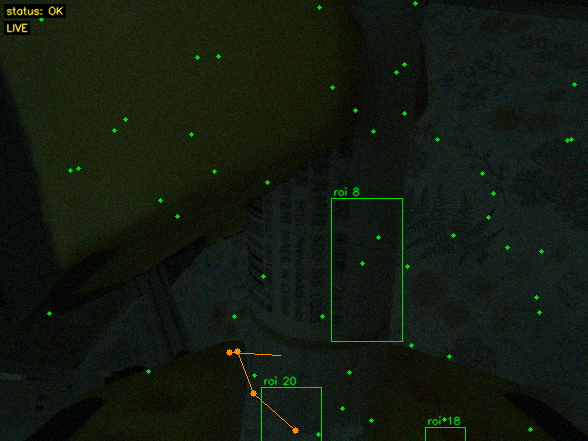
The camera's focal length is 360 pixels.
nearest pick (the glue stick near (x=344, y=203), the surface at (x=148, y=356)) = The glue stick near (x=344, y=203).
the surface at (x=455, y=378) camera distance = 2.7 inches.
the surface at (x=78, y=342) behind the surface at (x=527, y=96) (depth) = 11.6 inches.
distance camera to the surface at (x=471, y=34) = 21.3 inches.
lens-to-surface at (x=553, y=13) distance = 18.8 inches.
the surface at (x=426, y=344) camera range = 15.0 inches.
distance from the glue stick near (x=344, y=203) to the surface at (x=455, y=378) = 1.9 inches.
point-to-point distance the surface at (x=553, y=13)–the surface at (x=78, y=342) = 39.1 inches.
